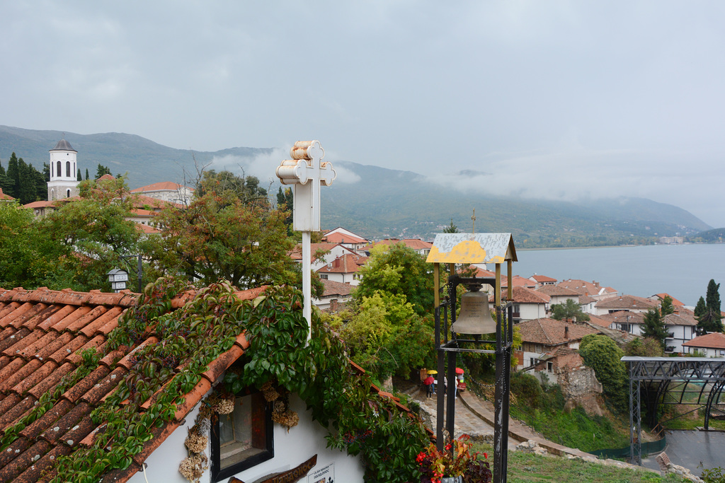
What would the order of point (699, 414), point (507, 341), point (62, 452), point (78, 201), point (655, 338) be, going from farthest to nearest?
point (655, 338)
point (699, 414)
point (78, 201)
point (507, 341)
point (62, 452)

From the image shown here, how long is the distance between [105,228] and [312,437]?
2533cm

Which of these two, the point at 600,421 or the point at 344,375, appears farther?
the point at 600,421

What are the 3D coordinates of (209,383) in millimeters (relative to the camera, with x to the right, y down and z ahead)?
(-1071, 994, 3348)

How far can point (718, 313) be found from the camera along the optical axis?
202 feet

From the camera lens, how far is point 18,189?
58.8 metres

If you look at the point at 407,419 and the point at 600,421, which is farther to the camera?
the point at 600,421

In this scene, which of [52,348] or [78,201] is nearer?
[52,348]

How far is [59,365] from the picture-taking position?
405 cm

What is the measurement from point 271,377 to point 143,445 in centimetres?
108

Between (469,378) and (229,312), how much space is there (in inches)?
1056

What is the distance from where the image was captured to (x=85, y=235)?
25.2m

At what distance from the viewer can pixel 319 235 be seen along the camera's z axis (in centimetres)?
3812

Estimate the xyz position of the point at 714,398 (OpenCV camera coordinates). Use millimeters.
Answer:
(30569, 13641, 41594)

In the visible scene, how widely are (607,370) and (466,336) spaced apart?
2215 cm

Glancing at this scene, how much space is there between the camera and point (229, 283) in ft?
14.1

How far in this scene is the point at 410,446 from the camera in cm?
520

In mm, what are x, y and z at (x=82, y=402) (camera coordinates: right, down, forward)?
(-2018, 1158, 3453)

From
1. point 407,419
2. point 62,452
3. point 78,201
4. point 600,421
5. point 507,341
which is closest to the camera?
point 62,452

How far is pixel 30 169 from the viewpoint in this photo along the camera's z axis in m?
60.9

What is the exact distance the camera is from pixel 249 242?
25.7 metres

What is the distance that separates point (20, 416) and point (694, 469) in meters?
31.8

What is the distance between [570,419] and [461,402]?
35.8ft
